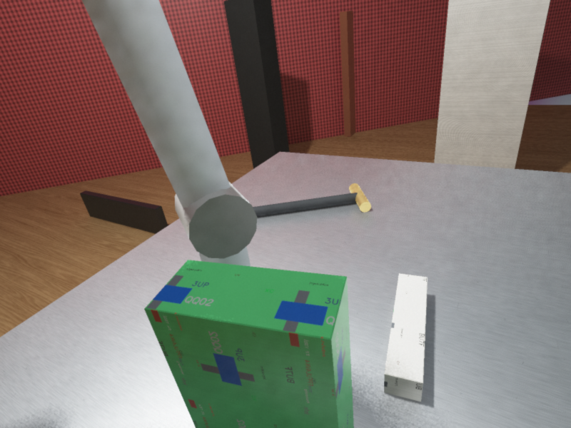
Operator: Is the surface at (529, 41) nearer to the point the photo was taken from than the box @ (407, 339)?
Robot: No
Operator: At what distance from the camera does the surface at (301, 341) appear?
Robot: 239 mm
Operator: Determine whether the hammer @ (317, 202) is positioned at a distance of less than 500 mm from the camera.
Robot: No
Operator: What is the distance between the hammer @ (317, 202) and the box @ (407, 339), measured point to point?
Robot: 450 mm
